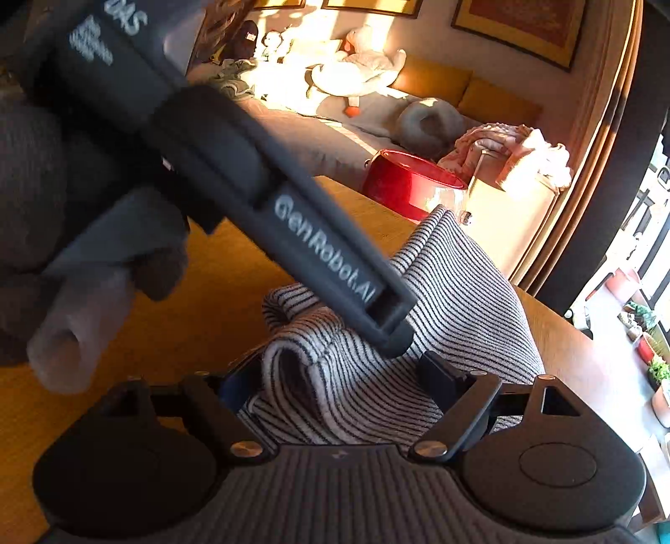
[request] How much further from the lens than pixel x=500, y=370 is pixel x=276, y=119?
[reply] 1.07 metres
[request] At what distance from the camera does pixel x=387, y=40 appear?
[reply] 1.37 metres
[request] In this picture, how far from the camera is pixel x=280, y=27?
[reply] 1.69 metres
